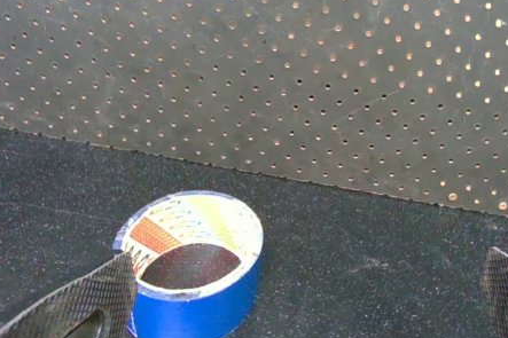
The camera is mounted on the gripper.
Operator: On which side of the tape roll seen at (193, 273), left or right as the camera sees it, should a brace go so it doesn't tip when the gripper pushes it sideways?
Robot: left
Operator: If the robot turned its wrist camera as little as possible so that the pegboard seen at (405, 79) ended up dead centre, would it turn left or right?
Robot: right
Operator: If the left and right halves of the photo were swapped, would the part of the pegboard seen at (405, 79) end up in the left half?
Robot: yes
